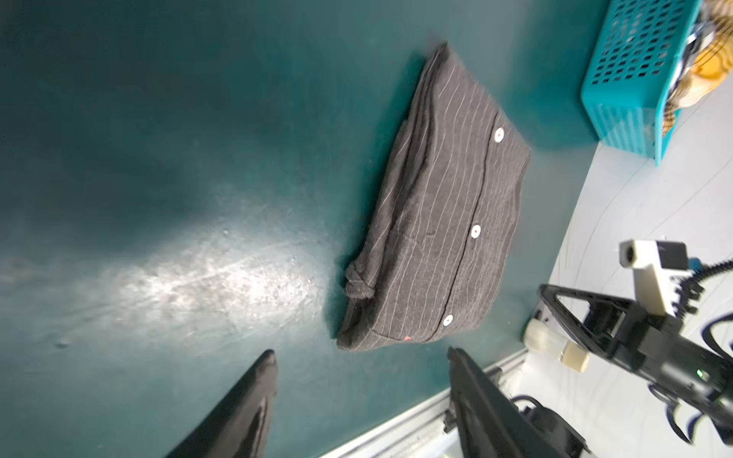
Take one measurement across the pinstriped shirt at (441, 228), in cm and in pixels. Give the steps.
Physical size ≈ 20.7 cm
Edges: (399, 342), (490, 97)
Size in the image = √((490 − 399)² + (342 − 97)²) = 261 px
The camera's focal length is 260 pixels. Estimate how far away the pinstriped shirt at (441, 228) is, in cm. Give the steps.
Distance = focal length × physical size / size in the image = 260 × 20.7 / 261 = 20.6 cm
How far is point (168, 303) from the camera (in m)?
0.13
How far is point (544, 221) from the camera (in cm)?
47.5
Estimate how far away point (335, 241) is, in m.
0.18
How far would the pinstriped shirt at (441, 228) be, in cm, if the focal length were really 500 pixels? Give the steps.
Distance = focal length × physical size / size in the image = 500 × 20.7 / 261 = 39.7 cm
